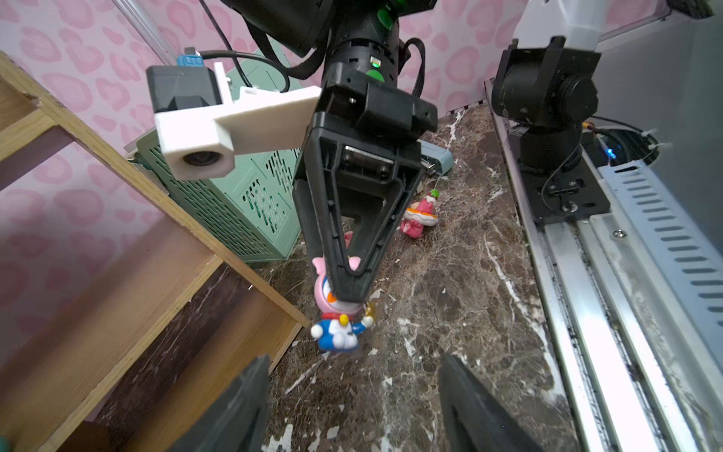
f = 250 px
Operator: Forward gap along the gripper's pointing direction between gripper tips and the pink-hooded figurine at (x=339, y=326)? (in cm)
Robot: 3.0
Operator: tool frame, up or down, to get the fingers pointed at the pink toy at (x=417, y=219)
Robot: down
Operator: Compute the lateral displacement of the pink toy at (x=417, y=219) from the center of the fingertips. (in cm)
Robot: 8.9 to the right
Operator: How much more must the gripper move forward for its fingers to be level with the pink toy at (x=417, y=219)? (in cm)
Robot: 25.4
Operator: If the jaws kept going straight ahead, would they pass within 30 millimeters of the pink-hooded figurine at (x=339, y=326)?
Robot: Yes
